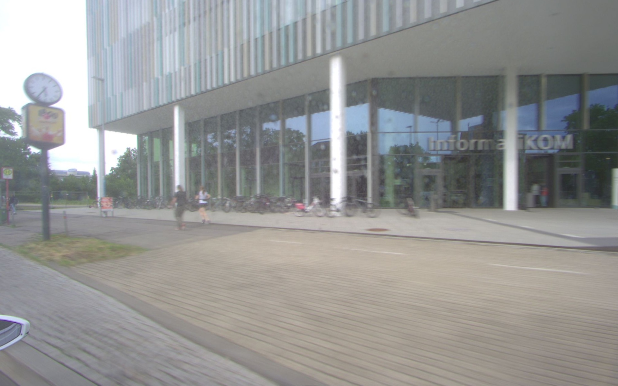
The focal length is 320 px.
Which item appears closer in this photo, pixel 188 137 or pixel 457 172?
pixel 188 137

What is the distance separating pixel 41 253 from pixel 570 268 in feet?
38.8

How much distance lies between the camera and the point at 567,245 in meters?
7.57

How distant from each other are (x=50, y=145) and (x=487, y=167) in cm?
2228

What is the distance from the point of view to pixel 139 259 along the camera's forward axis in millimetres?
7228

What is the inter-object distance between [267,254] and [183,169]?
19.9 metres

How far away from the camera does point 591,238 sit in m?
8.38

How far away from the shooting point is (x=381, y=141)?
1965 cm

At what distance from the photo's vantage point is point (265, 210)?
19059mm

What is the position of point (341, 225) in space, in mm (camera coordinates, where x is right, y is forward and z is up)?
(1265, 12367, -996)

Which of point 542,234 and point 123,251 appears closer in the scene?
point 123,251

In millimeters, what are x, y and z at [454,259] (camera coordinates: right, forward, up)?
(2871, 6279, -1161)

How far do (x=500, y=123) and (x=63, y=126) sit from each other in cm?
2171

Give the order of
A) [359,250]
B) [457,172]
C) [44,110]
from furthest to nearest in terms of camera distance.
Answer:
[457,172]
[44,110]
[359,250]

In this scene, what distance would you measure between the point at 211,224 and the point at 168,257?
6758 mm

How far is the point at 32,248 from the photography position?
29.3 feet

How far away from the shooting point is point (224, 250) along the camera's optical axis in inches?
315

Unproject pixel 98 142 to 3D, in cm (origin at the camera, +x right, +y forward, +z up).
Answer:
(-2213, 3314, 574)

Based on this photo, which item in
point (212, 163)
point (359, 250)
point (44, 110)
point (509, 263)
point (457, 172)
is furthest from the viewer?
point (457, 172)

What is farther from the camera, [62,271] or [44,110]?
[44,110]

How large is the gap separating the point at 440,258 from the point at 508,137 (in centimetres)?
1515

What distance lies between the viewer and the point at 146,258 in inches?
290

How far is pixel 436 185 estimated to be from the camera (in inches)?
765
